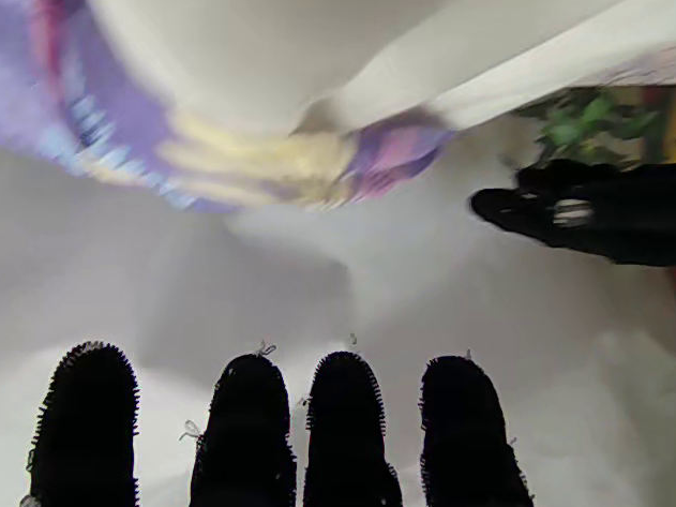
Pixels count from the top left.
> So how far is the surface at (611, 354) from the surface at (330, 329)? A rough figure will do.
19 inches
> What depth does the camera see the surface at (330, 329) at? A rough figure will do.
33 inches
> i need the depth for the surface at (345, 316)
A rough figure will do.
34 inches
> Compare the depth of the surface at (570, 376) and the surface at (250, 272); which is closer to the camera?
the surface at (250, 272)
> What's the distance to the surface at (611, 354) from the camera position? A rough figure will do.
38 inches
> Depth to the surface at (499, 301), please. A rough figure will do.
37 inches
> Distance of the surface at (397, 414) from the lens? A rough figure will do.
34 inches
